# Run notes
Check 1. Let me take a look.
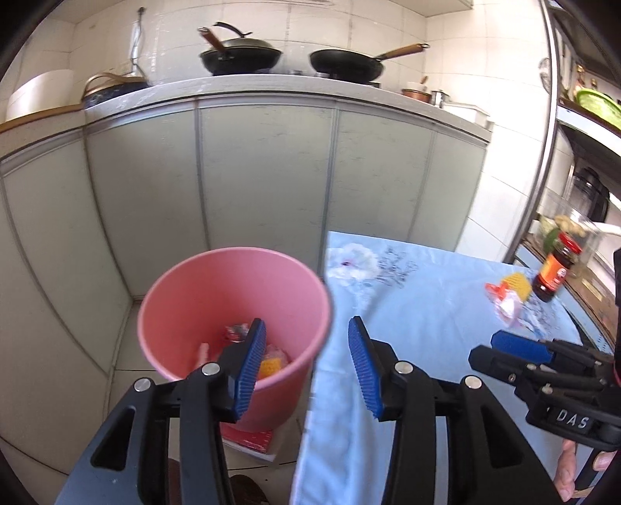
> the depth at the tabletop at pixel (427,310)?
Roughly 28.0 cm.
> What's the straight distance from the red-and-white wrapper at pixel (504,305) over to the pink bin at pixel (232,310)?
roughly 42.6 cm
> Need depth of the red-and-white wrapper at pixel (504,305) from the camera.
Estimated at 25.3 cm.
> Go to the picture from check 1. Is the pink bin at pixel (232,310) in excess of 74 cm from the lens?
No.
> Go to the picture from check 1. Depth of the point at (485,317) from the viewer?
The depth is 27.2 cm.
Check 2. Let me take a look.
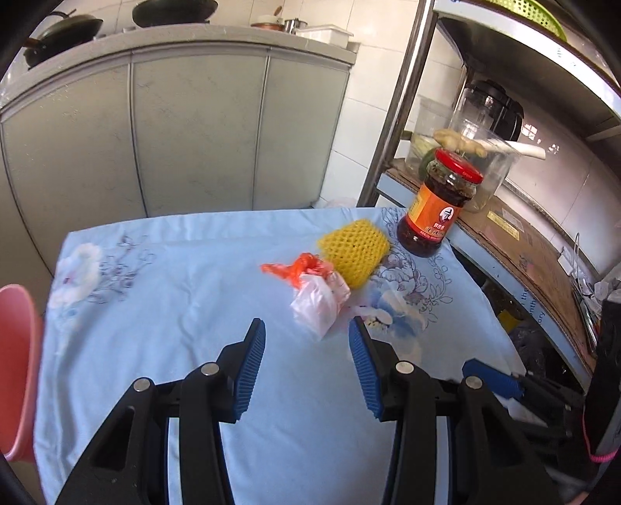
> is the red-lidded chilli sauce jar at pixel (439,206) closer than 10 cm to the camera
No.
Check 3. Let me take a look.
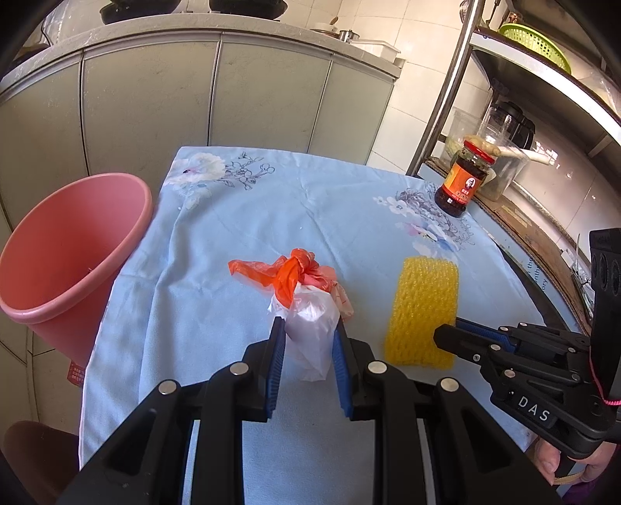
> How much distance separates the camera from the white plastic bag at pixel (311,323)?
Roughly 10.5 cm.
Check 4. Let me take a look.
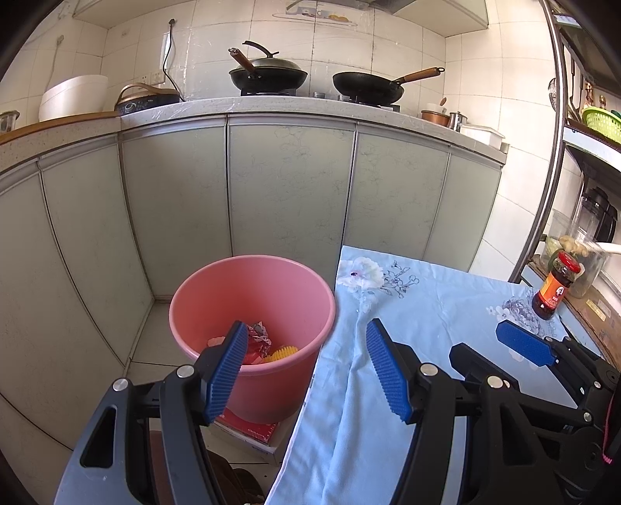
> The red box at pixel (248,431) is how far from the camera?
Close to 34.7 cm.
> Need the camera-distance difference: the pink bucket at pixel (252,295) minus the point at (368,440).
Close to 25.4 cm.
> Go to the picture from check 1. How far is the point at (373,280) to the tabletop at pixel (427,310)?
Looks like 8.3 cm.
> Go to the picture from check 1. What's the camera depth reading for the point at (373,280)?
Approximately 31.0 cm.
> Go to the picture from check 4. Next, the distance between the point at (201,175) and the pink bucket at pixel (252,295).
I get 47.3 cm.
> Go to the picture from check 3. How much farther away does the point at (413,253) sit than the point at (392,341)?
by 11.0 cm
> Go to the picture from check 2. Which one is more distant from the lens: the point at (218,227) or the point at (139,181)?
The point at (139,181), by depth.
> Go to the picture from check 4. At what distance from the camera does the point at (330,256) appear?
The depth is 90.5 cm.
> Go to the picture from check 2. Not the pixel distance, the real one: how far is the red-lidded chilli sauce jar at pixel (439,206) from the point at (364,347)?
My estimate is 21.8 cm.
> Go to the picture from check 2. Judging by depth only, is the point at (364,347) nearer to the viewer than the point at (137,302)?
Yes.
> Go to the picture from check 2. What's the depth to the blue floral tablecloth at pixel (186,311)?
The depth is 18.0 cm.
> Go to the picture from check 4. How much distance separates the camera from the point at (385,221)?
Estimated at 85.8 cm.
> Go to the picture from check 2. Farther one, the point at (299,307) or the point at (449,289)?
The point at (449,289) is the more distant one.
